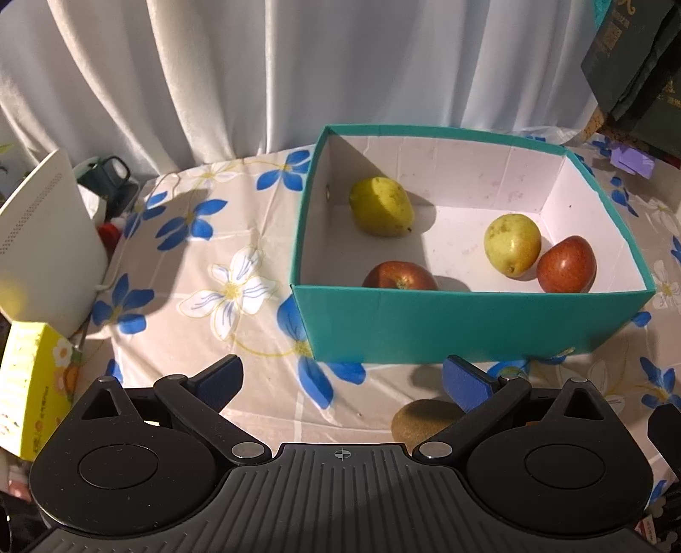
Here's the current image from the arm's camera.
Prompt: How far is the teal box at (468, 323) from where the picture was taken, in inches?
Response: 7.7

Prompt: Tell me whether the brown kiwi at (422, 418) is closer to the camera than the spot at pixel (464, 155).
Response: Yes.

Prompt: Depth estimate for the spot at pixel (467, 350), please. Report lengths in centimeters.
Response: 23.2

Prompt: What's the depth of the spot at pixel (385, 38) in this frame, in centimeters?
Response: 36.2

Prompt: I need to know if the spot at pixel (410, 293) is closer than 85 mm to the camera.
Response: No.

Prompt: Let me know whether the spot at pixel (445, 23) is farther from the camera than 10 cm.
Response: Yes.

